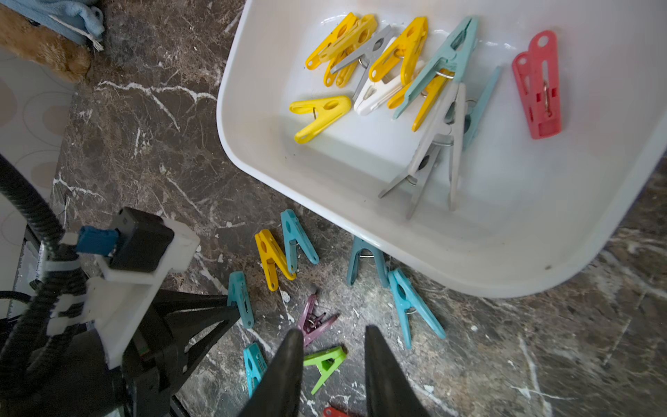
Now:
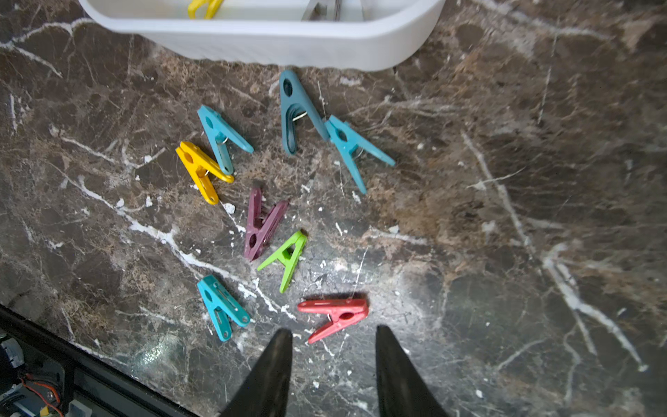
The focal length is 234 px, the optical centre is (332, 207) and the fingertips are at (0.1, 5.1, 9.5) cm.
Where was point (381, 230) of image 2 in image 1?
[416, 383]
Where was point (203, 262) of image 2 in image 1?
[252, 329]
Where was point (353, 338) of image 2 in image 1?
out of view
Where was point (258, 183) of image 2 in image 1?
[315, 288]
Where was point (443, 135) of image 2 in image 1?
[499, 329]
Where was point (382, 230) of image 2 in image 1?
[417, 383]
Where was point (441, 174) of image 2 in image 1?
[488, 363]
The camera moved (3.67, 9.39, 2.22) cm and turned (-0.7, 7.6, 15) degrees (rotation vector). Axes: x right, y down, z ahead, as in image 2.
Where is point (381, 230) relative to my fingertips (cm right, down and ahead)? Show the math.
Same point in image 1: (416, 383)
Lens distortion: small, but non-square pixels can throw off triangulation
Depth ≈ 17.5 cm
Right of the camera = (x - centre x) · depth / focal length = (381 - 332) · 17.5 / 234 = 3.7 cm
Down from the camera = (y - centre y) · depth / focal length = (230 - 207) · 17.5 / 234 = 1.7 cm
Offset = (right, down, depth) - fingertips = (3.7, 1.7, 17.5) - (0.1, 5.1, 9.5) = (3.6, -3.4, 8.0) cm
Between the fingers? no
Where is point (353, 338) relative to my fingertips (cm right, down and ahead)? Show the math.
Same point in image 1: out of view, so can't triangulate
Depth ≈ 18.8 cm
Right of the camera ≈ 1.7 cm
Down from the camera ≈ 9.9 cm
Offset = (right, down, depth) - fingertips = (1.7, 9.9, 18.8) - (0.1, 5.1, 9.5) = (1.6, 4.8, 9.3) cm
Between the fingers? no
